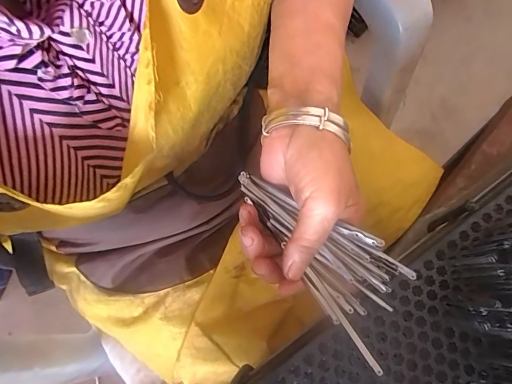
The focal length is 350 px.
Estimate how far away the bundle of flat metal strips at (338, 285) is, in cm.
23.6
